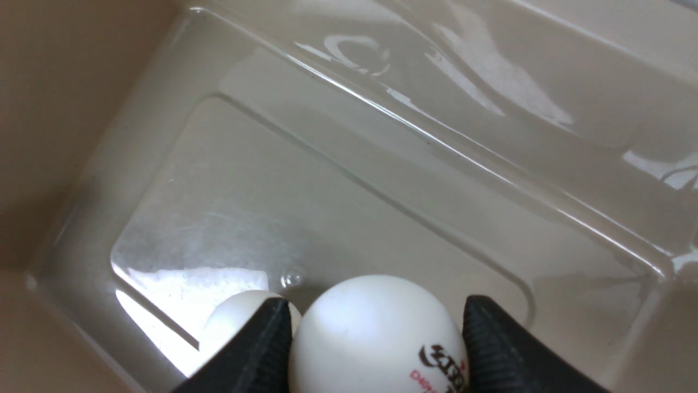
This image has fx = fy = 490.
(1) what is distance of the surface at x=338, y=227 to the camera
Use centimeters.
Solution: 20.1 centimeters
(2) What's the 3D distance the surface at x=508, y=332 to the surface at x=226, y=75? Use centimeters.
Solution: 17.7 centimeters
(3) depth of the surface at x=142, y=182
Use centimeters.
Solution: 22.8 centimeters
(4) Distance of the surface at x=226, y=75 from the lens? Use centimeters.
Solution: 22.4 centimeters
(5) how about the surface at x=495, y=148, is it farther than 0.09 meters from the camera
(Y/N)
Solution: Y
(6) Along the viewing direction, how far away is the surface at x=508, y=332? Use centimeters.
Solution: 9.5 centimeters
